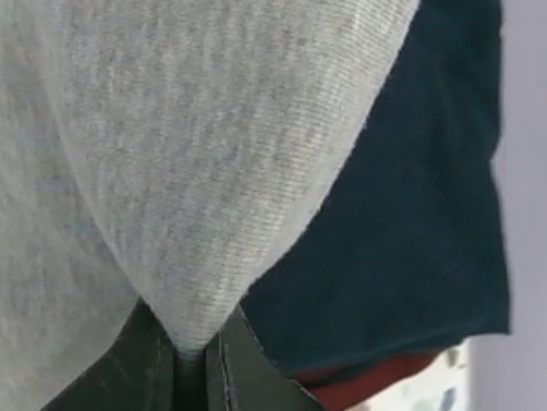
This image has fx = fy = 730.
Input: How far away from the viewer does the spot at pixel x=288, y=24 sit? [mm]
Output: 110 millimetres
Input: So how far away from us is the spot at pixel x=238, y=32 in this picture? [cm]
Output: 11.0 centimetres
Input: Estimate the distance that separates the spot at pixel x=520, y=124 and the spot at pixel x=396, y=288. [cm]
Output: 16.1 centimetres
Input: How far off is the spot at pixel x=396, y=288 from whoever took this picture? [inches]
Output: 13.5 inches
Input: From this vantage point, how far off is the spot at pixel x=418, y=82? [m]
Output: 0.352 metres
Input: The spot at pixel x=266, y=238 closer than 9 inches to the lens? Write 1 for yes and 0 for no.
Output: 1
